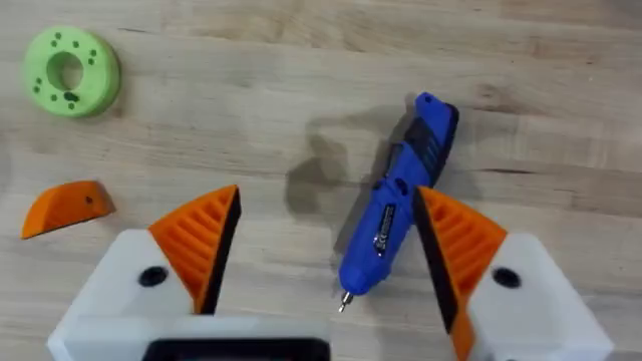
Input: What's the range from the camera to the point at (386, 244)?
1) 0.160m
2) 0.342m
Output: 2
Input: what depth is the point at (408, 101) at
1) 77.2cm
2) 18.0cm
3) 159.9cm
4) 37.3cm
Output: 4
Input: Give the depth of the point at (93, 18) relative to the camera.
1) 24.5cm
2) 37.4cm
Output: 2
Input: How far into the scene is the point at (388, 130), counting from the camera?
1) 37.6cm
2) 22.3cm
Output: 1
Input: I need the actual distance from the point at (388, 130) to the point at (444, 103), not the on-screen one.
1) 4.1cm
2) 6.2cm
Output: 2
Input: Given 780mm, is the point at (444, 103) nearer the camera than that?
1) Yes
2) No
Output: 1
